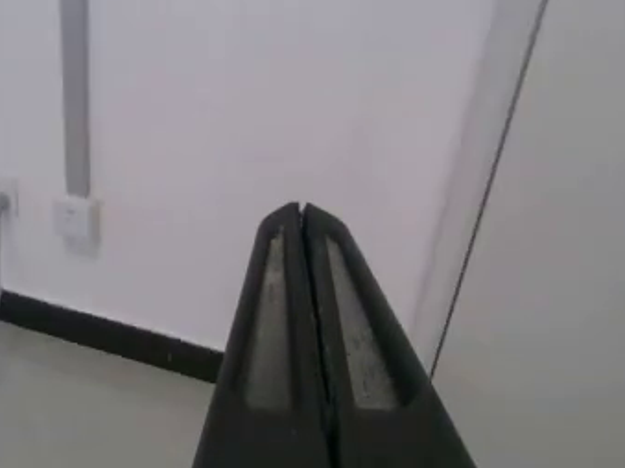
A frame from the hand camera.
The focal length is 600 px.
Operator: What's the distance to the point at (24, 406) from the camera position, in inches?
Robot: Roughly 31.7 in from the viewpoint.
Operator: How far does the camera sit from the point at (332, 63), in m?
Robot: It's roughly 0.706 m from the lens.
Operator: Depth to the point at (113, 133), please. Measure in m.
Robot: That's 0.782 m.
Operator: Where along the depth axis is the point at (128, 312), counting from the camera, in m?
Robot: Depth: 0.895 m.
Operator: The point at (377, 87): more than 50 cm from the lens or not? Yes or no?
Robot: Yes
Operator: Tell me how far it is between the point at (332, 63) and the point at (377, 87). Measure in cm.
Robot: approx 5.8 cm
